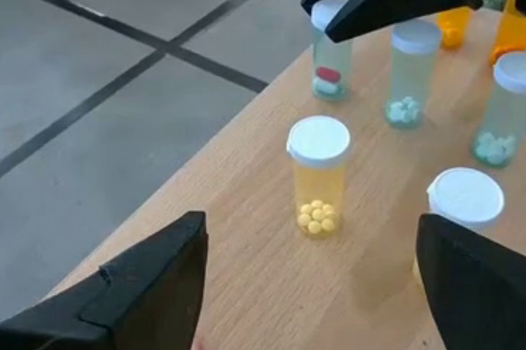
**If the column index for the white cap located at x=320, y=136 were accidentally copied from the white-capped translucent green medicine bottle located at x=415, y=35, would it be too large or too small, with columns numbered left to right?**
too large

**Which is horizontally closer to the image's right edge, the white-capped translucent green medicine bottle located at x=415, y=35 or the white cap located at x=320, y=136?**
the white-capped translucent green medicine bottle

